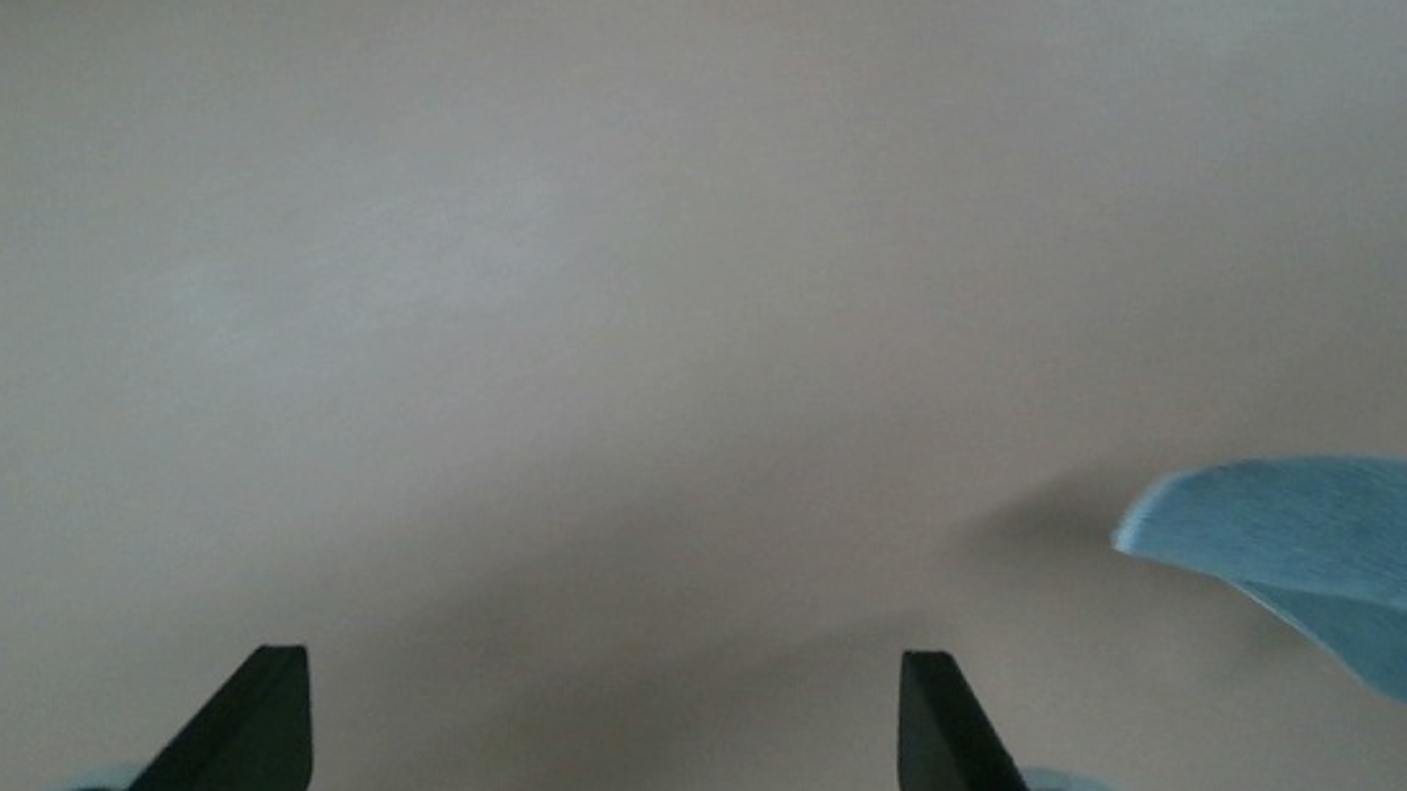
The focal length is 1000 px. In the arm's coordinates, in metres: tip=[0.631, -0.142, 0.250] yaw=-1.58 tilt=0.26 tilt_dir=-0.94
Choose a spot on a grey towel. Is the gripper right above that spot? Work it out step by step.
Grey towel: at (1367, 552)
Where the gripper would land: (521, 487)
Gap right in the picture ≈ 0.302 m
Gap up in the picture ≈ -0.024 m
Picture right, in the arm's axes = (cos(yaw), sin(yaw)) = (cos(-1.58), sin(-1.58)) = (-0.009, -1.000)
Picture up, in the arm's axes = (-sin(yaw), cos(yaw)) = (1.000, -0.009)
Move = gap right × picture right + gap up × picture up = 0.302 × (-0.009, -1.000) + (-0.024) × (1.000, -0.009) = (-0.027, -0.302) m
Target = tip + move = (0.631, -0.142) + (-0.027, -0.302) = (0.604, -0.444) m
Length of the move = √((-0.027)² + (-0.302)²) = 0.303 m
Lined up (within 0.02 m)? 0.303 ≥ 0.02, so no
